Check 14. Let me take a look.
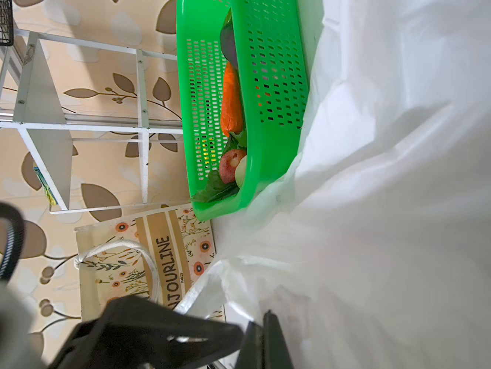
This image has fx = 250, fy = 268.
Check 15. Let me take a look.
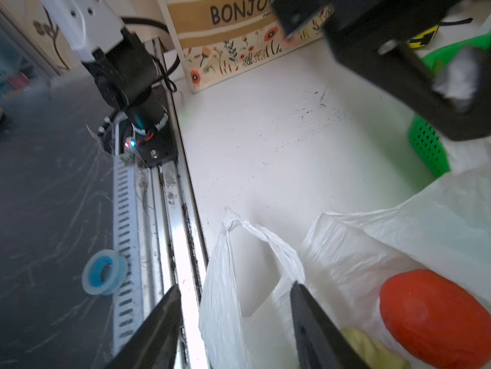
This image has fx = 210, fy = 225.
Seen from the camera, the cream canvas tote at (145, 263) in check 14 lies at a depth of 22.7 in.
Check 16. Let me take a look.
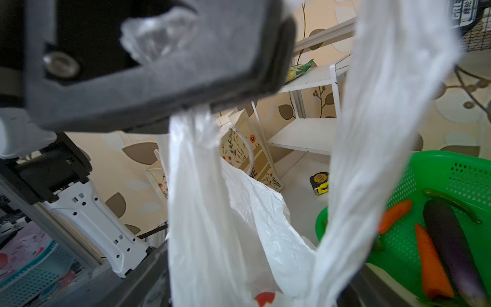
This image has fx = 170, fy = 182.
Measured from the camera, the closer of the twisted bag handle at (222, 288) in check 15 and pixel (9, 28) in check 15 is the twisted bag handle at (222, 288) in check 15.
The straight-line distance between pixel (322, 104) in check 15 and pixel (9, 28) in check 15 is 27.4 in.
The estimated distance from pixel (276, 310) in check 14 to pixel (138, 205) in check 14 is 32.5 in.
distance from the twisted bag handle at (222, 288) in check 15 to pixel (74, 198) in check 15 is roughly 12.9 in
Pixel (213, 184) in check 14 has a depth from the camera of 16.5 in.
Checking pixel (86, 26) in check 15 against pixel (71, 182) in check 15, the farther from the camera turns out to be pixel (71, 182) in check 15.
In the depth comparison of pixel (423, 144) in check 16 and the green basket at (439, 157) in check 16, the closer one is the green basket at (439, 157) in check 16.
